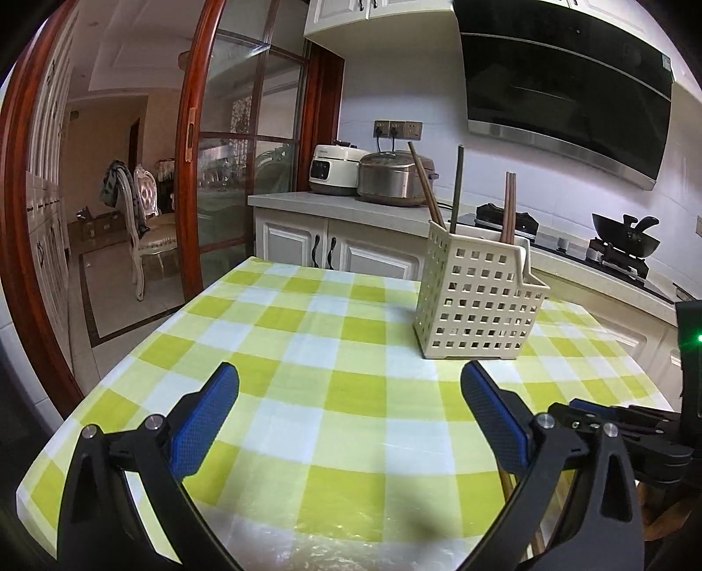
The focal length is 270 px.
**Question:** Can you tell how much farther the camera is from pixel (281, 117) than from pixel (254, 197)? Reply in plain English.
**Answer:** 17.9 cm behind.

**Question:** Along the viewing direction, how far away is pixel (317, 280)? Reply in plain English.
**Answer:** Around 48.5 cm.

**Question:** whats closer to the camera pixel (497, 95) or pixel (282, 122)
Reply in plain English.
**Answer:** It looks like pixel (497, 95) is nearer.

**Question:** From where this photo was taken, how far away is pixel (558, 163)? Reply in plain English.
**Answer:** Looks like 80.0 cm.

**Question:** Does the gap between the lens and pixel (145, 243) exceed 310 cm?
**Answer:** No

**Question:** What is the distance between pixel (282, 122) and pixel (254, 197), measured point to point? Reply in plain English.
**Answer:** Just about 54.1 cm.

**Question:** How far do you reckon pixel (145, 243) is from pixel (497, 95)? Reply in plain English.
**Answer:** It's about 229.7 cm.

